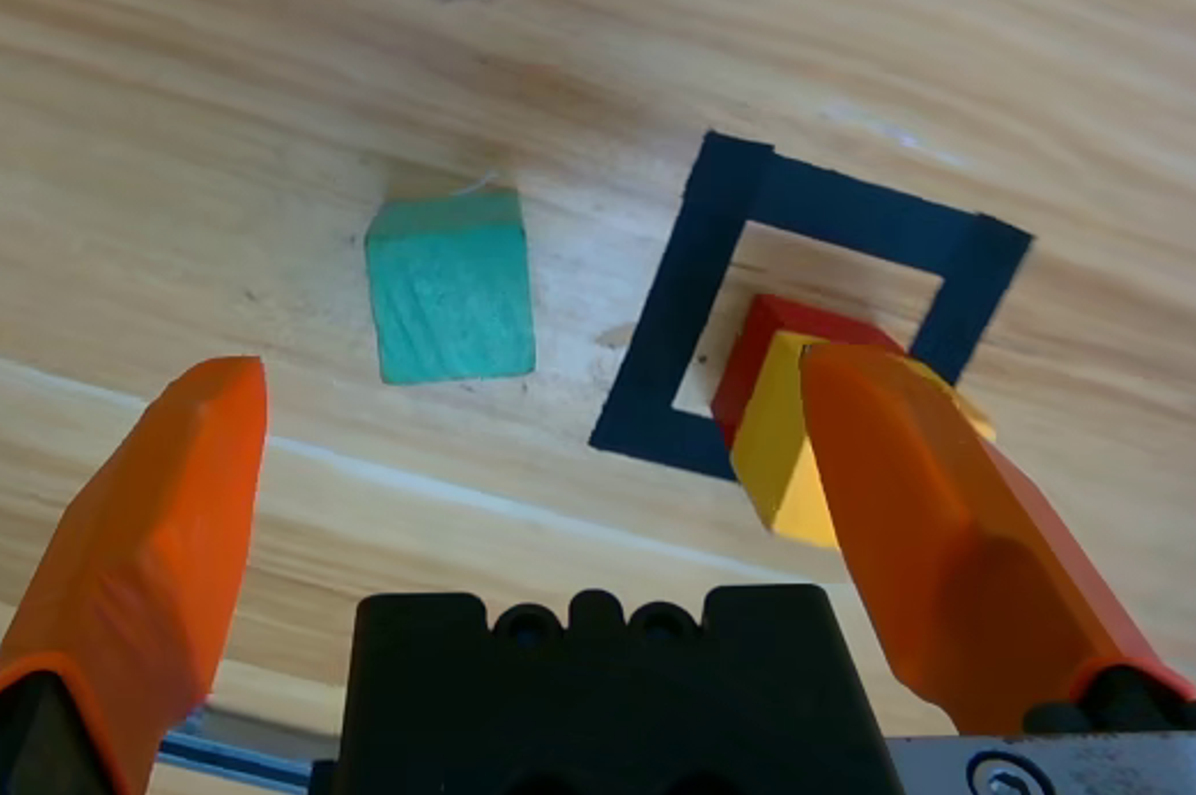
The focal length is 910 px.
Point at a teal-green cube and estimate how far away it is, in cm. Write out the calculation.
Position in the image: (447, 258)
Endpoints: (370, 296), (528, 281)
Span in the image = √((528 - 370)² + (296 - 281)²) = 159 px
Actual span ≈ 4.0 cm
Depth = focal length × actual span / span in the image = 910 × 4.0 / 159 = 22.9 cm
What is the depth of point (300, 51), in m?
0.247
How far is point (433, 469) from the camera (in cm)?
29.1
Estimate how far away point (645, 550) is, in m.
0.300
